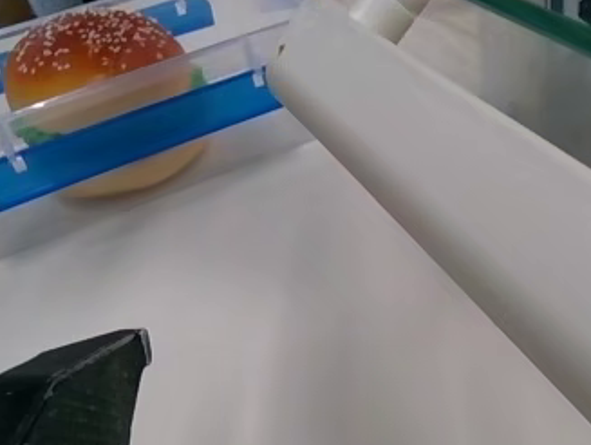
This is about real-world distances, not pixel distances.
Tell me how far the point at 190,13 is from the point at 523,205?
39.9 centimetres

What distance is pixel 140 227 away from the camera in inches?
14.16

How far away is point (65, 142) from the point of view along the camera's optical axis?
331 millimetres

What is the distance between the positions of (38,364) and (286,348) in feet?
0.599

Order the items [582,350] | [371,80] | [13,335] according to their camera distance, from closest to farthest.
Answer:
[582,350] → [371,80] → [13,335]

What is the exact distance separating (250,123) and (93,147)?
7.9 cm

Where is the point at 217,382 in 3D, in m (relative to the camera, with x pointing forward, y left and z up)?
(0.255, 0.028, -0.057)

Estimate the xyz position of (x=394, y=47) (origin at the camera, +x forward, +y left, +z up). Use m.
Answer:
(0.124, -0.017, 0.030)

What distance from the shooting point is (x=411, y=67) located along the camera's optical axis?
0.388 ft

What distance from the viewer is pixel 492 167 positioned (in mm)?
96

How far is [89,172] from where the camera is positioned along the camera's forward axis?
333 millimetres

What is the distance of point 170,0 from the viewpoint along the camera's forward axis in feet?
1.485

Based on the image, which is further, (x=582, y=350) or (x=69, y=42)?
(x=69, y=42)

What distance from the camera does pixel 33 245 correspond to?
14.49 inches

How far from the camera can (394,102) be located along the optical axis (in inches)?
4.60

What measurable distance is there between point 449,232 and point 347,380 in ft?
0.494

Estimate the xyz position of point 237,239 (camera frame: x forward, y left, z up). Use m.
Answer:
(0.330, 0.026, -0.008)

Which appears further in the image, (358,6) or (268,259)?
(268,259)

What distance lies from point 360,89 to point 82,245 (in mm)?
262

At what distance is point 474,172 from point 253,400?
0.165 metres

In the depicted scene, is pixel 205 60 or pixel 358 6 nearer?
pixel 358 6

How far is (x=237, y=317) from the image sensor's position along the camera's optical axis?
0.283m

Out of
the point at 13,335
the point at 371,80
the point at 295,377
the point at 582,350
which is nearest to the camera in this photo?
the point at 582,350
